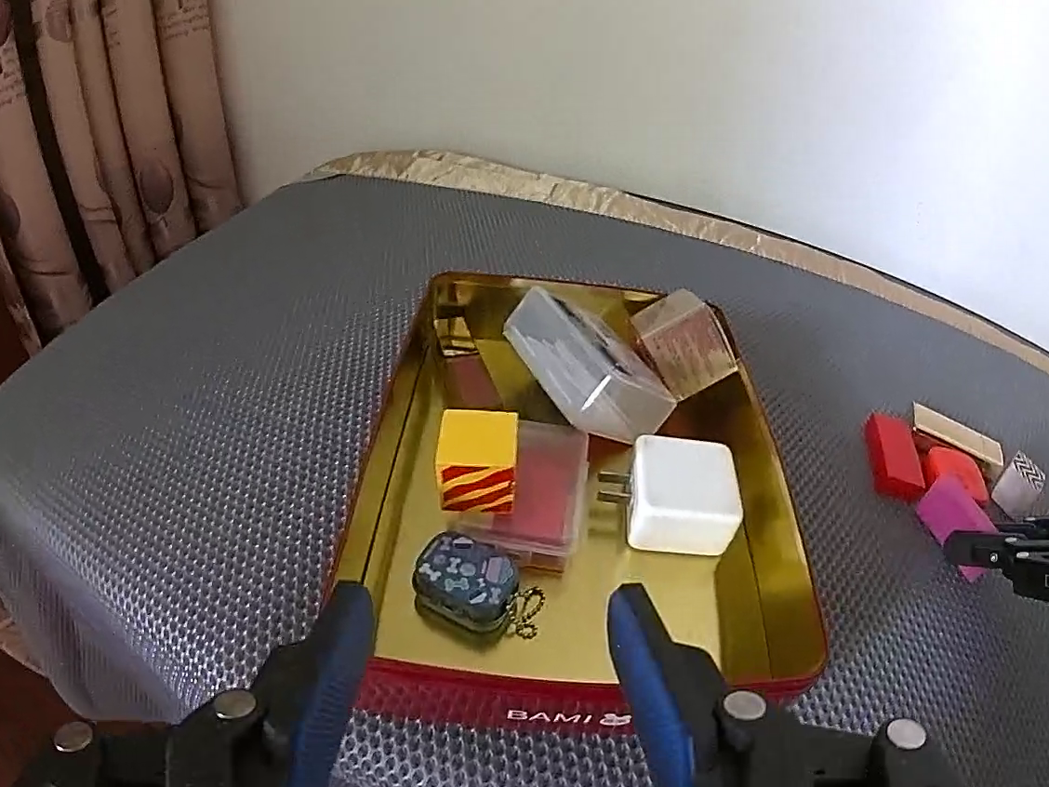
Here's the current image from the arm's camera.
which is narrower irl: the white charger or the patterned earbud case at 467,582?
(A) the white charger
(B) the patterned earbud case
(B) the patterned earbud case
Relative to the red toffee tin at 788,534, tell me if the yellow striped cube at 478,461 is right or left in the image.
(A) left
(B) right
(A) left
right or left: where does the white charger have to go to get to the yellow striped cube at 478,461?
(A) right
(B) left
(B) left
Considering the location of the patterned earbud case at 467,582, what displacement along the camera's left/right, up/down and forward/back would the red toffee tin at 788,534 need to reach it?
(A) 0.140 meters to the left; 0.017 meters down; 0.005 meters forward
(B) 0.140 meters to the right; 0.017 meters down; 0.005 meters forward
(A) 0.140 meters to the left; 0.017 meters down; 0.005 meters forward
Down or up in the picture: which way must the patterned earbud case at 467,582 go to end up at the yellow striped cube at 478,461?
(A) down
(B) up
(B) up
